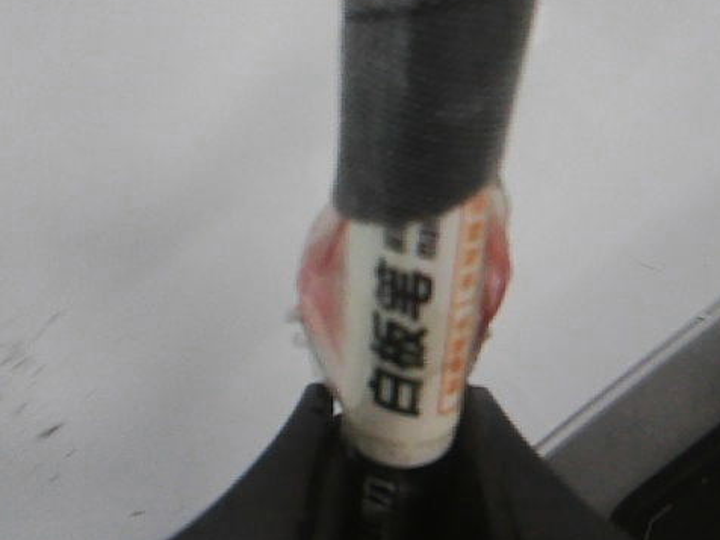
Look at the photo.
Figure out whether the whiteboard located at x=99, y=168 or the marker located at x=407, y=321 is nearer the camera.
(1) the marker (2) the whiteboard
(1)

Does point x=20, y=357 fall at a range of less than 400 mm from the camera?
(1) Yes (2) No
(1)

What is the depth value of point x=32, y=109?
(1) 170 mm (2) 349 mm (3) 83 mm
(1)

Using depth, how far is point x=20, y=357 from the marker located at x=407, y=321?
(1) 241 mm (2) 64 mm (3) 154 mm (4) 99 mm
(3)

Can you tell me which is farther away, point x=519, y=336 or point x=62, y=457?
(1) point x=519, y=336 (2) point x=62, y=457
(1)

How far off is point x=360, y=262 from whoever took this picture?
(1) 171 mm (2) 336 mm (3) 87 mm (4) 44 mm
(3)

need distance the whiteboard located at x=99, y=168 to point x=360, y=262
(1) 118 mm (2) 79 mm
(1)

